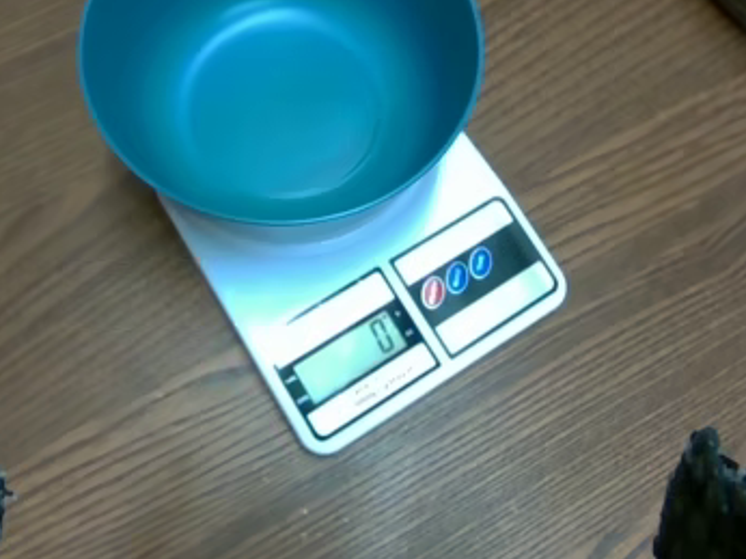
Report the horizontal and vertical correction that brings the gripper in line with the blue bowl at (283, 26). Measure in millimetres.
Roughly 30 mm left and 8 mm up.
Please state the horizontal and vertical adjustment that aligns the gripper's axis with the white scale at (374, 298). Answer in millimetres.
Shift 16 mm right and 105 mm down.
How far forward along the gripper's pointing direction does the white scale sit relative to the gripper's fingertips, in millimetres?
218 mm from the fingertips.
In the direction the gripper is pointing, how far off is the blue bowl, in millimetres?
300 mm along the approach axis.
